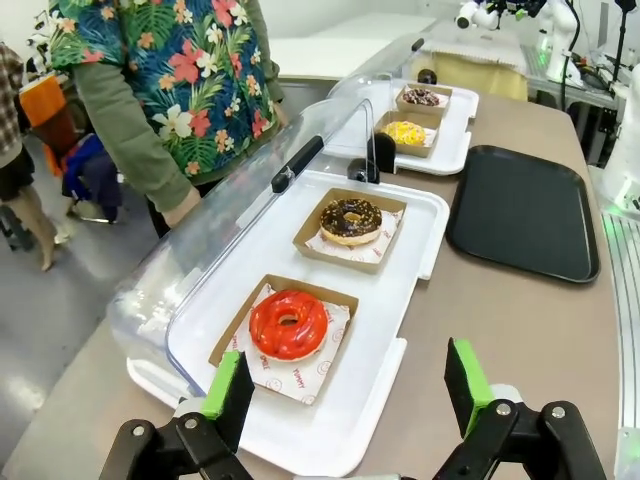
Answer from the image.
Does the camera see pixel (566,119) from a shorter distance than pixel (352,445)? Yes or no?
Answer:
No
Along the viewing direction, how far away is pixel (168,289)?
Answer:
Approximately 28.2cm
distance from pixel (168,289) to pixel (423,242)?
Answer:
Approximately 38.0cm
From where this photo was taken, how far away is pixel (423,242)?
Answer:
Approximately 53.2cm
